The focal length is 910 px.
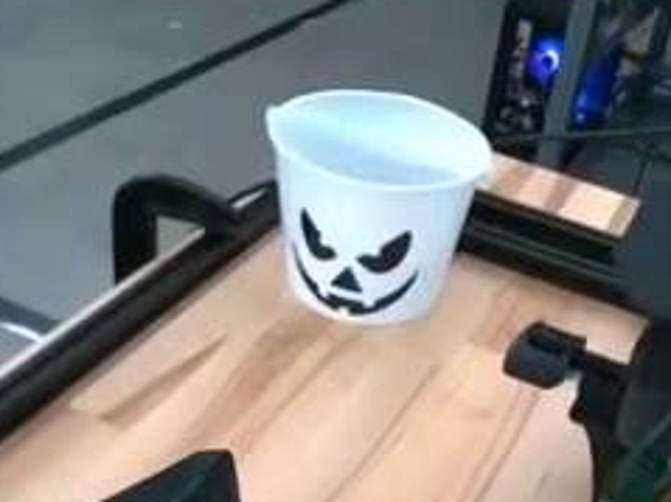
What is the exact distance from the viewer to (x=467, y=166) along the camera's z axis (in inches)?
24.50

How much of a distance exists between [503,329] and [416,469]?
0.529 ft

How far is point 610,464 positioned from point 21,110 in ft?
8.563

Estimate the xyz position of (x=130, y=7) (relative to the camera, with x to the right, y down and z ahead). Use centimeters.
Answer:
(-73.0, -88.8, 360.7)

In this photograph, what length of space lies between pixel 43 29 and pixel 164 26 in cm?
40.1

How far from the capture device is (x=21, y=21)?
3.386 metres

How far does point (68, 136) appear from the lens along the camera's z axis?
270.2 cm

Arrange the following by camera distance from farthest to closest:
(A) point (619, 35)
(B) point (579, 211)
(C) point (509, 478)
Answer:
1. (A) point (619, 35)
2. (B) point (579, 211)
3. (C) point (509, 478)

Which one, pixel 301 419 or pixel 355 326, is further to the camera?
pixel 355 326

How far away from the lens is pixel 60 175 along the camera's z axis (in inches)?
99.01

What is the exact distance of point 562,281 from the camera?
694 millimetres

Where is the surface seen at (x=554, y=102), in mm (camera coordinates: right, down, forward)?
(510, -344, 2096)

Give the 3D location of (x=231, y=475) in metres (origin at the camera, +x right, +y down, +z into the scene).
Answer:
(-0.012, 0.026, 0.107)

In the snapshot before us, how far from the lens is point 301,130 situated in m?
0.642

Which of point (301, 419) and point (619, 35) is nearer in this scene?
point (301, 419)

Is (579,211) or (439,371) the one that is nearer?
(439,371)

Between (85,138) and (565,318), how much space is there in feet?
7.318

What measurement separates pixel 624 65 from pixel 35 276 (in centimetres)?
180.9

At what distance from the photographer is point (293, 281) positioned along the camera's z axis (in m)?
0.654

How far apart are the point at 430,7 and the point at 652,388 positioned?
3.750 m

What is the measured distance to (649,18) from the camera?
2899mm

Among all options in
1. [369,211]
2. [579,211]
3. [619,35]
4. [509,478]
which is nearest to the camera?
[509,478]

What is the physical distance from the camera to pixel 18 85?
116.28 inches
